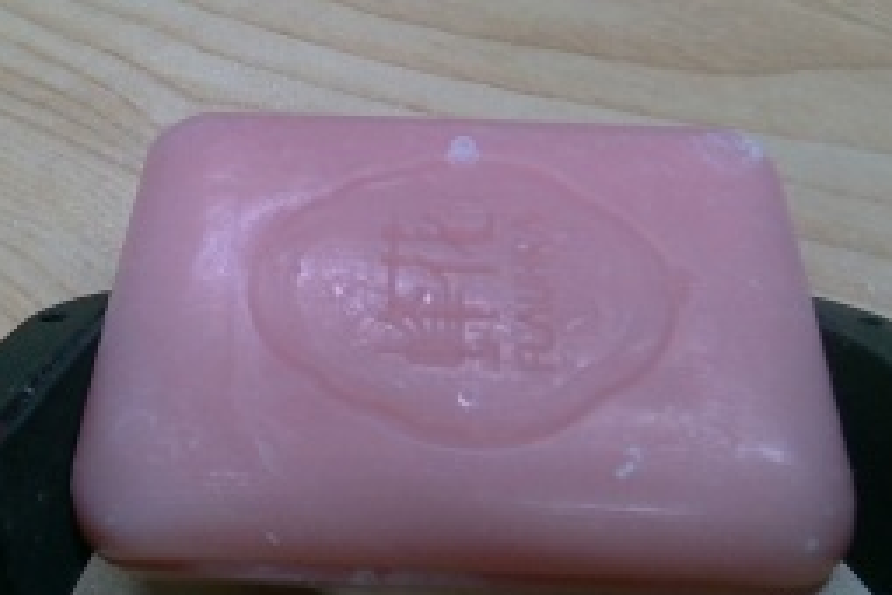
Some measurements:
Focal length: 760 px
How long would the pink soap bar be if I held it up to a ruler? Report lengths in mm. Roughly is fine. Approx. 71 millimetres
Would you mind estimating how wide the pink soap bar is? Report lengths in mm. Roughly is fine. Approx. 49 millimetres
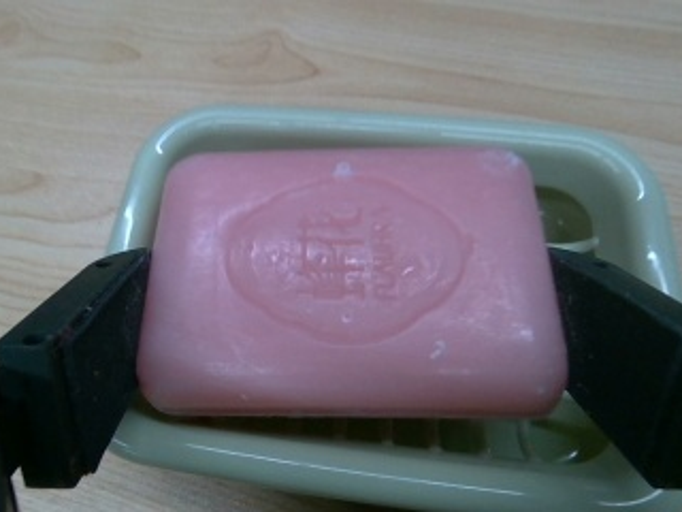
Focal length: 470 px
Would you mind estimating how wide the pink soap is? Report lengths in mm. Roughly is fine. Approx. 67 millimetres
